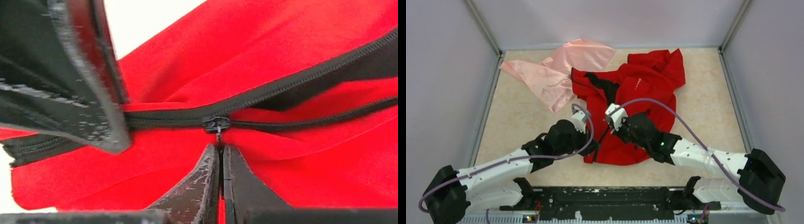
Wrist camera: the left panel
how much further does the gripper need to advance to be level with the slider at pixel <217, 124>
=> Approximately 0.8 cm.
